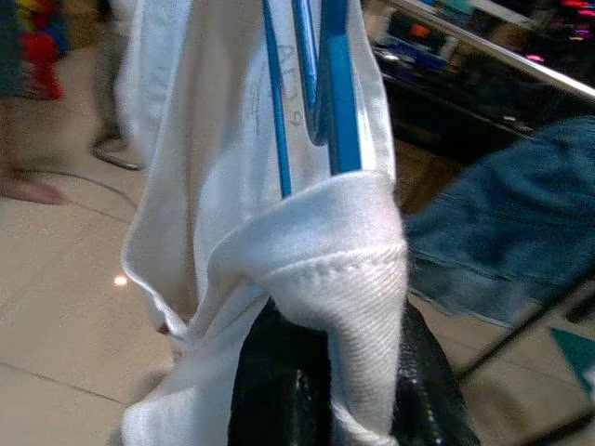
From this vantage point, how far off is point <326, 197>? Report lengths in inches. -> 2.3in
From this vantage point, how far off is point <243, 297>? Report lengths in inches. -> 3.9in
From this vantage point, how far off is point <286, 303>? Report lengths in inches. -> 2.4in
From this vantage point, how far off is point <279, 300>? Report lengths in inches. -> 2.4in
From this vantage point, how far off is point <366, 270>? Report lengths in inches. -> 2.2in
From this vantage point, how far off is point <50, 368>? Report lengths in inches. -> 36.4in
